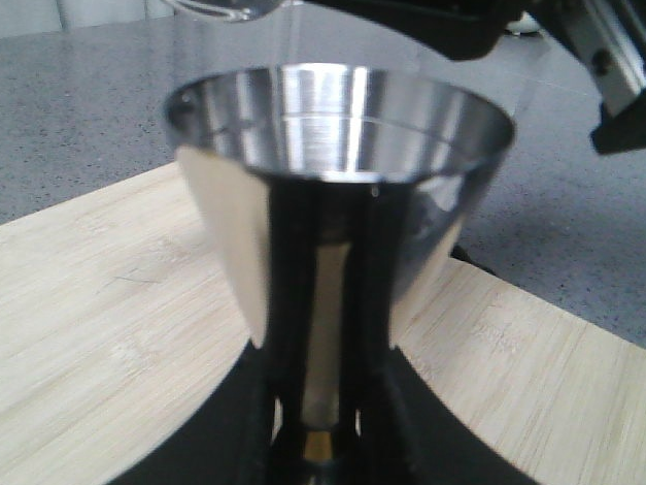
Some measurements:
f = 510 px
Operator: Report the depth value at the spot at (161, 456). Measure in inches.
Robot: It's roughly 2.5 in from the lens.
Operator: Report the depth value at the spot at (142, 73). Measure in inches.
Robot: It's roughly 18.8 in from the lens.
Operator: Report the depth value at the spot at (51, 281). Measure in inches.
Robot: It's roughly 8.6 in from the lens.
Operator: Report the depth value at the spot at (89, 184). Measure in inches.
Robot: It's roughly 12.2 in from the lens.
